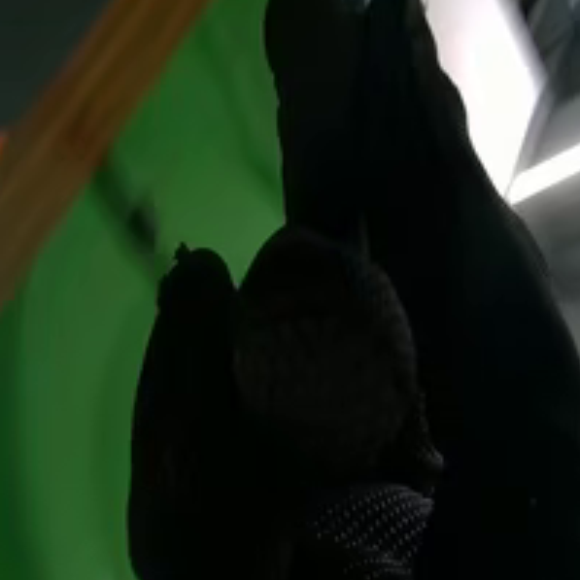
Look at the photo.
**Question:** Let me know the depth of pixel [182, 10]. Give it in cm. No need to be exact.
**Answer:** ~38 cm

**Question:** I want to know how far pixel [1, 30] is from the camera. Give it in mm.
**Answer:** ~199 mm

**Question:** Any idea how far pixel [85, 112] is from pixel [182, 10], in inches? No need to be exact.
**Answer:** ~5 in

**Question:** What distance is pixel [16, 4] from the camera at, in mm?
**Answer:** ~199 mm

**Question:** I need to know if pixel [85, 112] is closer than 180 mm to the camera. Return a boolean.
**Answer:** false

